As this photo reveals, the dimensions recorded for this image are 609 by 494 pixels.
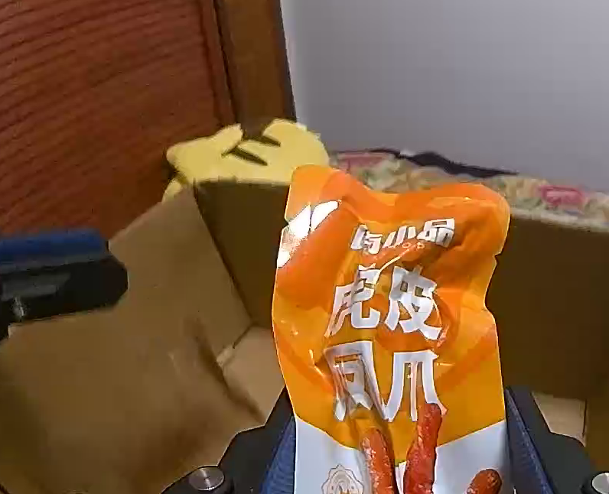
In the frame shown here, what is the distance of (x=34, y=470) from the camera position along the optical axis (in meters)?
0.216

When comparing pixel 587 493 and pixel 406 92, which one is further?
pixel 406 92

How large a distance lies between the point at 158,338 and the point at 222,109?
897mm

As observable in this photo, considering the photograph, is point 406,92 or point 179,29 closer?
point 179,29

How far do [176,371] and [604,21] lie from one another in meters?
1.724

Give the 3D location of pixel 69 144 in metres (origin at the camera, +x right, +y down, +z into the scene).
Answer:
(-0.448, -0.189, 0.790)

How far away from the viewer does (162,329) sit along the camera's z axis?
1.003 ft

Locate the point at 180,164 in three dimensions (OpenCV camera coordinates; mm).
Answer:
(-258, -168, 932)

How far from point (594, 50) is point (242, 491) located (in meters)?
1.809

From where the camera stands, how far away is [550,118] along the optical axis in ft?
5.231

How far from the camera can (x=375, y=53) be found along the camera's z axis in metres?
1.869

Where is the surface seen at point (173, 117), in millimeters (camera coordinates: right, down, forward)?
(-297, -282, 988)

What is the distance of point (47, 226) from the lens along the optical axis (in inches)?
30.61

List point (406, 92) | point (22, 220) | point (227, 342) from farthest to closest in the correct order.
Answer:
point (406, 92) > point (22, 220) > point (227, 342)

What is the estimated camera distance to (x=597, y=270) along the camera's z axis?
203 mm

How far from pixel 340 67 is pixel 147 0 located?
1.280 metres

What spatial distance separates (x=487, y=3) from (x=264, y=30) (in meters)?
0.931

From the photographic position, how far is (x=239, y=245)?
33.5cm

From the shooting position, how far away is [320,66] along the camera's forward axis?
2.048 metres

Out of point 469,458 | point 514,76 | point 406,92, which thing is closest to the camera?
point 469,458

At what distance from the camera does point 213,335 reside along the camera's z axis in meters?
0.344

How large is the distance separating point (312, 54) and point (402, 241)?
210.1 centimetres

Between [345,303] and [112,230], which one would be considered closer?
[345,303]
